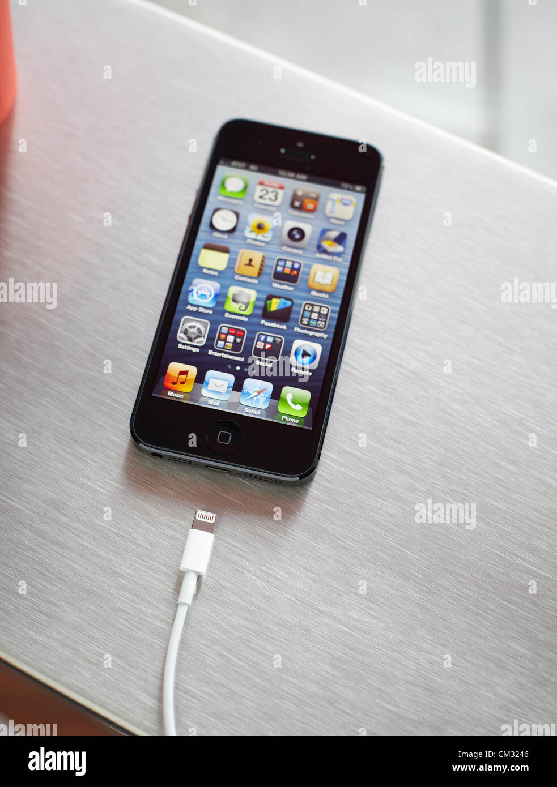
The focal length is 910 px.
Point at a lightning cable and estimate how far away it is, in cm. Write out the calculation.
Position in the image: (185, 602)
Endpoints: (165, 734), (205, 510)
Apparent span = √((205 - 165)² + (734 - 510)²) = 228 px
True span ≈ 7.3 cm
Depth = focal length · true span / apparent span = 910 · 7.3 / 228 = 29.1 cm
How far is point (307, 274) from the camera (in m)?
0.33
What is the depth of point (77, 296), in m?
0.33
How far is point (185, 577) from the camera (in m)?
0.29
